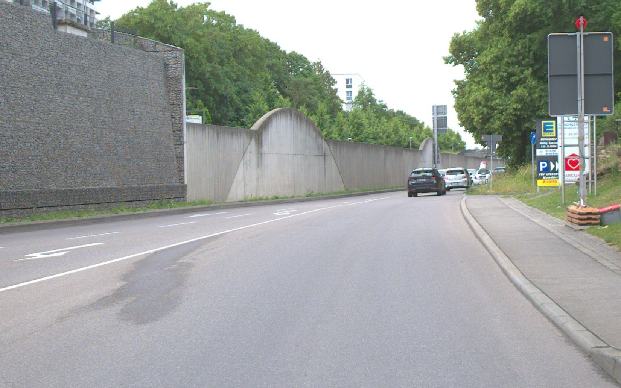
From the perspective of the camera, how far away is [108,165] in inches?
1642

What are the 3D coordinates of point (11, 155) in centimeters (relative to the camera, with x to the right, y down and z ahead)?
(-809, -104, 3493)

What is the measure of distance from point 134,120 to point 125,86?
1198mm

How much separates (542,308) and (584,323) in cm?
147

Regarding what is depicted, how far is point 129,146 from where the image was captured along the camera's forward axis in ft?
144

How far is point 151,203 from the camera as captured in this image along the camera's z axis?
44417 millimetres

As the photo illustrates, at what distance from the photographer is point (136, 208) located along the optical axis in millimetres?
42817

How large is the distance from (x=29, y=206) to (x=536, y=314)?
2445cm

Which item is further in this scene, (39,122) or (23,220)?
(39,122)

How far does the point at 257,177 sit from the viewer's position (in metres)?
58.3

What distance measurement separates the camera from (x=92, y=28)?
43.9m

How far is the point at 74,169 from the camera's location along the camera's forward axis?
38954mm

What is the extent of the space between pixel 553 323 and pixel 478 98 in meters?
58.5

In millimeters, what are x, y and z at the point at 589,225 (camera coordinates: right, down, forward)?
(5293, 595, 24500)

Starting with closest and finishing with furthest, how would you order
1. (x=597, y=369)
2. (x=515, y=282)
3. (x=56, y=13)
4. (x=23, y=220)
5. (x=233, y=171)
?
(x=597, y=369) < (x=515, y=282) < (x=23, y=220) < (x=56, y=13) < (x=233, y=171)

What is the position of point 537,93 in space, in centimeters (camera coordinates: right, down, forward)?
(1179, -517, 6687)

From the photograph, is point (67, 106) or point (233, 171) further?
point (233, 171)

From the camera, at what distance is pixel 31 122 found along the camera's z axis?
1434 inches

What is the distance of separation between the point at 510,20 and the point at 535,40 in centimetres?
233

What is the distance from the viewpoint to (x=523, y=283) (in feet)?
52.2

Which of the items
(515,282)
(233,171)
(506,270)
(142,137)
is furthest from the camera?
(233,171)

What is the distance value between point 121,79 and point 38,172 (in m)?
8.13

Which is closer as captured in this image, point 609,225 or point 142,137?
point 609,225
